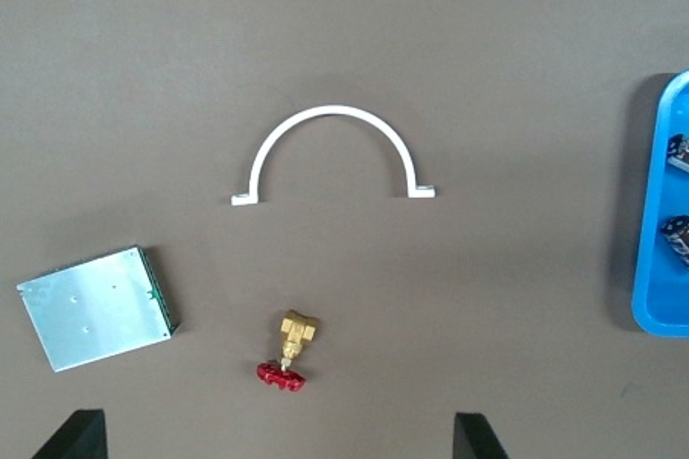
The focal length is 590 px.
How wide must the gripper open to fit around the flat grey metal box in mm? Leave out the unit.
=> 136
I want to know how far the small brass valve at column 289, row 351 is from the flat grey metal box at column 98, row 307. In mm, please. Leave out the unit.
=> 198
